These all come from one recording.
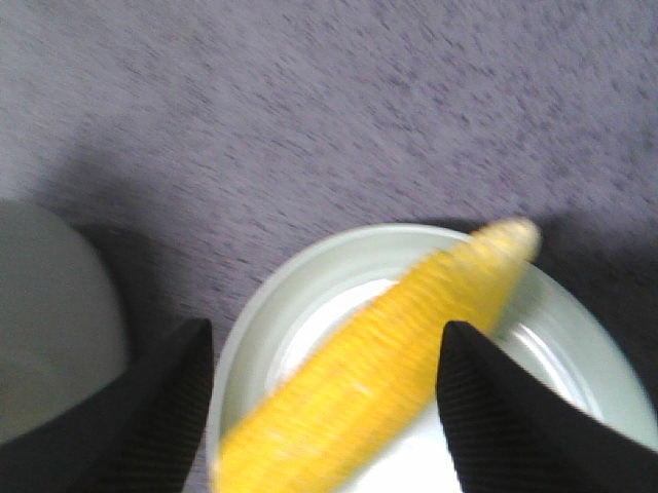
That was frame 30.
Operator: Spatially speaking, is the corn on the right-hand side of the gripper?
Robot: yes
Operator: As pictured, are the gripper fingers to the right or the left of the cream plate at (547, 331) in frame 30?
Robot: left
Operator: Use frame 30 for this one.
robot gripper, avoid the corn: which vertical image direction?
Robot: up
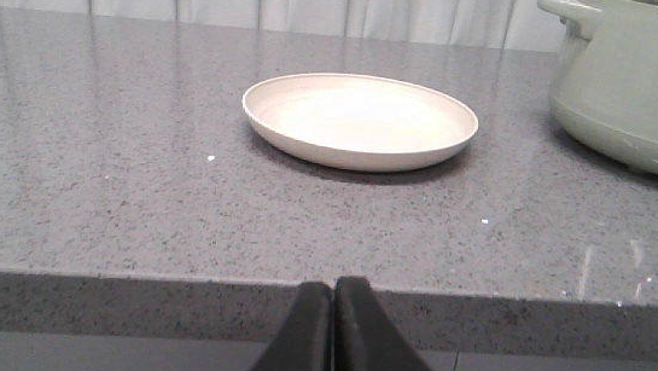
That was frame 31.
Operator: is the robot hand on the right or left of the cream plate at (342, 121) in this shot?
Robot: left
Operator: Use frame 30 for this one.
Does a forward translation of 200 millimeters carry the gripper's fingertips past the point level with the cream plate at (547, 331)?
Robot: yes
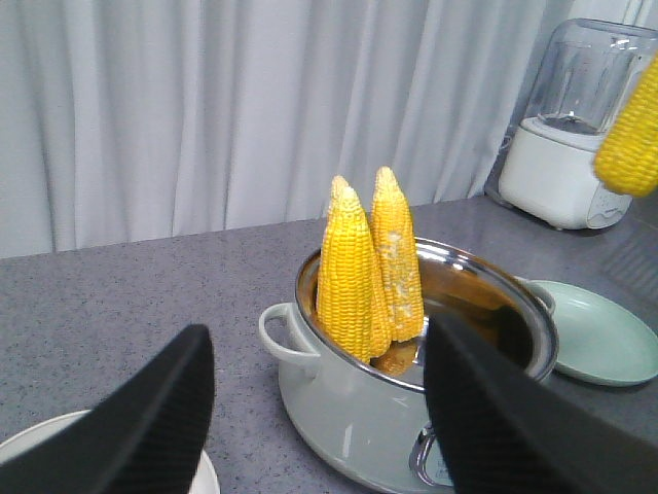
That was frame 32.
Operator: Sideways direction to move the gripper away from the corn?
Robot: left
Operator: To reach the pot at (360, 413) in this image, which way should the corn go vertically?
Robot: down
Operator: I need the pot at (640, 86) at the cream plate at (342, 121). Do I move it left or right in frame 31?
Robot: left
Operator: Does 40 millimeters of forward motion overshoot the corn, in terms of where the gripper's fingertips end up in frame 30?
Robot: no
